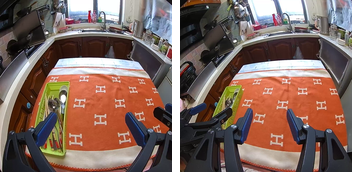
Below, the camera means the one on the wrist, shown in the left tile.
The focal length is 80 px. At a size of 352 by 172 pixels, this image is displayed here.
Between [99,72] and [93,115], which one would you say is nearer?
[93,115]

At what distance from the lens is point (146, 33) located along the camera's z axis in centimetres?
68.9

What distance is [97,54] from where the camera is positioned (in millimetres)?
1092

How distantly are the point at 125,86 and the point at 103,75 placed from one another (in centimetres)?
13.7

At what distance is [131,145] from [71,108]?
280 millimetres

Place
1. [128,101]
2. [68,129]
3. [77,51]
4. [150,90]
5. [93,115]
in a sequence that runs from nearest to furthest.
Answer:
[68,129], [93,115], [128,101], [150,90], [77,51]

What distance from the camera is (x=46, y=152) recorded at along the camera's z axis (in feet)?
0.579

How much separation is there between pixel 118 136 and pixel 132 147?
0.074 m

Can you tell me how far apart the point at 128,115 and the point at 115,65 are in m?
0.498

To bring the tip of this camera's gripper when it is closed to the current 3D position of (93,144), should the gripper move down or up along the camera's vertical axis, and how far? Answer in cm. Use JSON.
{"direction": "down", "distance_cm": 15.6}

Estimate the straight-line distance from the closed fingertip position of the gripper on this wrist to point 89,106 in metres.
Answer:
0.201

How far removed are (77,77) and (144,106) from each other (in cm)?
38.1

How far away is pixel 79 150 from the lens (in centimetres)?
20.8

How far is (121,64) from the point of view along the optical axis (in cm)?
54.2

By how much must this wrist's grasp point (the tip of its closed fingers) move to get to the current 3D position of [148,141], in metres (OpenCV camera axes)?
(0.050, 0.009, -0.084)

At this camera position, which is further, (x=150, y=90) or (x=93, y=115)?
(x=150, y=90)

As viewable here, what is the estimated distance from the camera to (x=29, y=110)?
411 mm

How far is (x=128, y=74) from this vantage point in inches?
17.73

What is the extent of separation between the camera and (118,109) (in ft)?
1.005

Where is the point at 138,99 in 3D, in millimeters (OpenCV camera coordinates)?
(252, 64, 330)

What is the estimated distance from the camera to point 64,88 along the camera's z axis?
1.166ft

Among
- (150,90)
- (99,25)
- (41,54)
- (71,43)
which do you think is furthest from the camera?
(99,25)

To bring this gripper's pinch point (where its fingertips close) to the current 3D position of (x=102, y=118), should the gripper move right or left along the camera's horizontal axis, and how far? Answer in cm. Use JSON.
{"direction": "right", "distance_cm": 5.6}

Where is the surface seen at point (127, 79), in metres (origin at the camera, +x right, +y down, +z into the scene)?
(0.237, -0.039, 0.423)

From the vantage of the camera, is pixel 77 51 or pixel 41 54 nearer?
pixel 41 54

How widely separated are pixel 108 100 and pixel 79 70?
0.252m

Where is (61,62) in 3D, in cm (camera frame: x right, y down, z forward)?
(-18.6, -18.1, 58.3)
